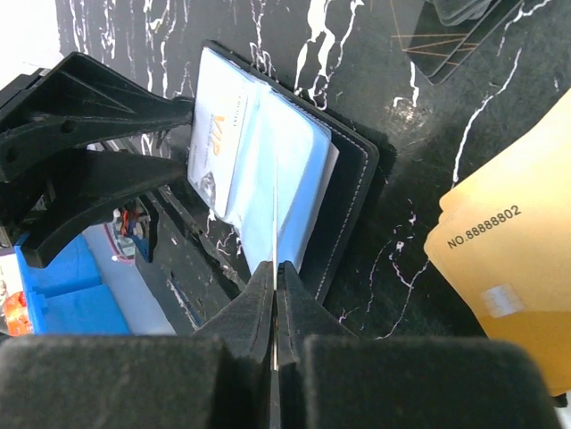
Is the spot at (104, 287) nearer than 40 cm to the camera or not?
no

I'd like the distance from the camera to the spot at (438, 120). [centimetres] No need to be exact.
about 14 cm

the depth at the spot at (462, 65) (centimetres)? No need to be exact.
about 13 cm

The spot at (118, 349) and the spot at (324, 243): how much farther off is the second one (centimetres)? No need to be exact.
about 16 cm

